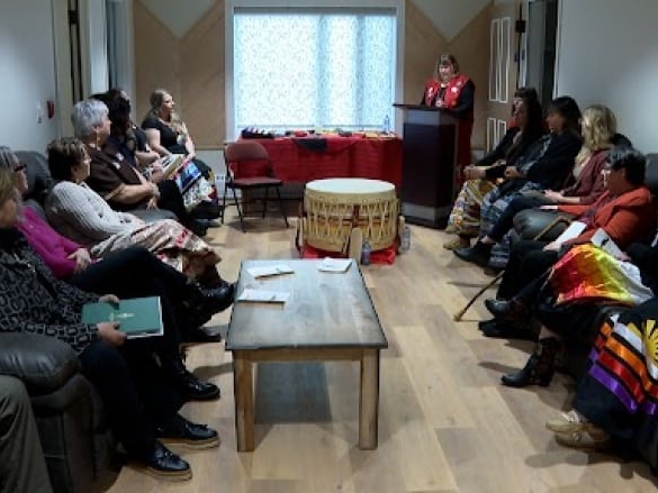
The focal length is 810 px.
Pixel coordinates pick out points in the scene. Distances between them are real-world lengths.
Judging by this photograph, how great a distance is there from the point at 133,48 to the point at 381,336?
19.7 ft

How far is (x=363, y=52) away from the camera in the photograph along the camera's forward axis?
8.42 m

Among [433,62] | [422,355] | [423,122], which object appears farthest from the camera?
[433,62]

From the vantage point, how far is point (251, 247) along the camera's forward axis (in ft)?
21.0

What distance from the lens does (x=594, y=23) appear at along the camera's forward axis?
5.87 meters

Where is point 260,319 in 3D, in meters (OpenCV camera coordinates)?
(-0.27, 0.29, 3.24)

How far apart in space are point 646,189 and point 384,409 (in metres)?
1.82

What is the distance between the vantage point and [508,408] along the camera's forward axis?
354cm

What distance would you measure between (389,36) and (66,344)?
6.45 metres

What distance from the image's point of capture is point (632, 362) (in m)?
2.98

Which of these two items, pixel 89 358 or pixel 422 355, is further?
pixel 422 355

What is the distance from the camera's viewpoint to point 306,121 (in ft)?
28.0

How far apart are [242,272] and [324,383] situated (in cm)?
66

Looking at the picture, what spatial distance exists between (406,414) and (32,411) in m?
1.61

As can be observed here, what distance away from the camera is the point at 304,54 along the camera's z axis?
27.5ft

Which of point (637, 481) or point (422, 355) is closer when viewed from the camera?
point (637, 481)

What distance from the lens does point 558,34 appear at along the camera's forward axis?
6.53 metres

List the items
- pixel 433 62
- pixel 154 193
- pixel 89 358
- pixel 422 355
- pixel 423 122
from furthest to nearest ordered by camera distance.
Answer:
pixel 433 62 → pixel 423 122 → pixel 154 193 → pixel 422 355 → pixel 89 358

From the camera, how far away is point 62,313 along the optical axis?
297 centimetres

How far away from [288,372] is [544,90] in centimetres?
428

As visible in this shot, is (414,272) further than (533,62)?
No

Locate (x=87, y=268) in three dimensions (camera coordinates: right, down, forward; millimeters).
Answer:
(-1057, 98, 3543)

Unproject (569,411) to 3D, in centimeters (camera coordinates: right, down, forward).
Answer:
(101, 70, 343)
